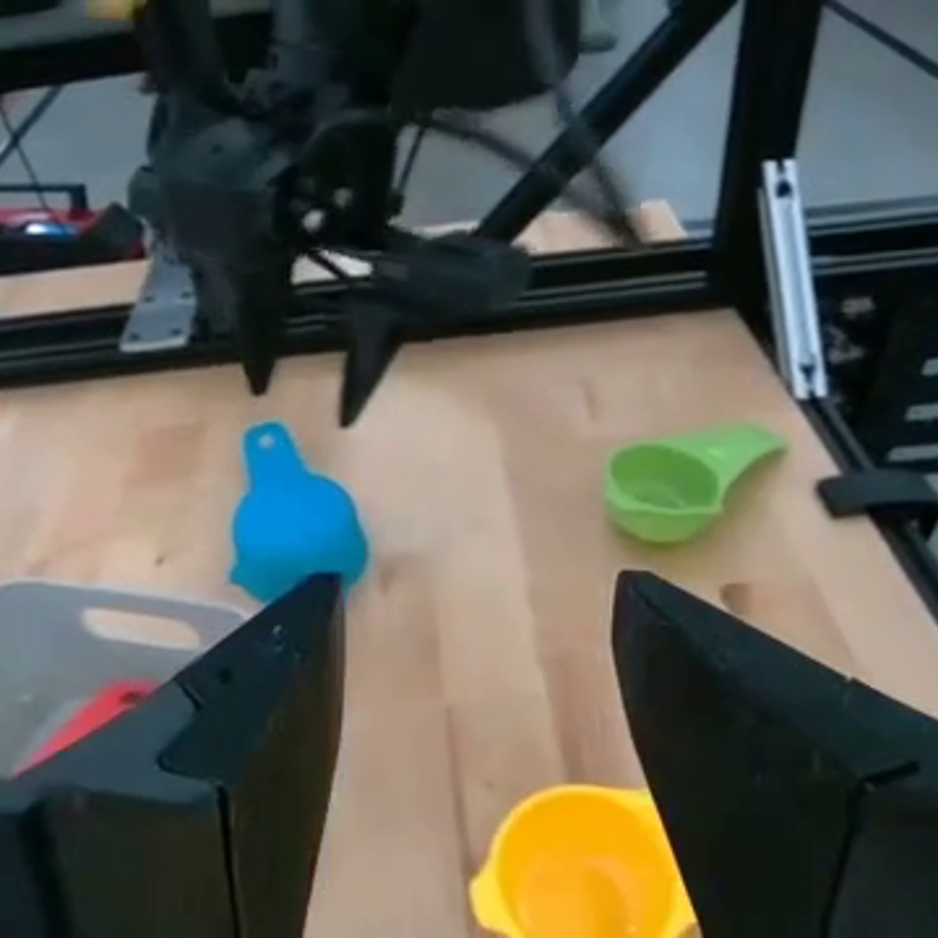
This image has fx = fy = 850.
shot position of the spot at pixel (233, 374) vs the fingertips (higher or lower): higher
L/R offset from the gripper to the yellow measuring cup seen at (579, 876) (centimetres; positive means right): +5.7
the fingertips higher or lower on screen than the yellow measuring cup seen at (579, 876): higher
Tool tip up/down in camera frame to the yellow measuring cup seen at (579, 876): down
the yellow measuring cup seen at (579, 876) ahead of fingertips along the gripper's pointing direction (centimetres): 14.8
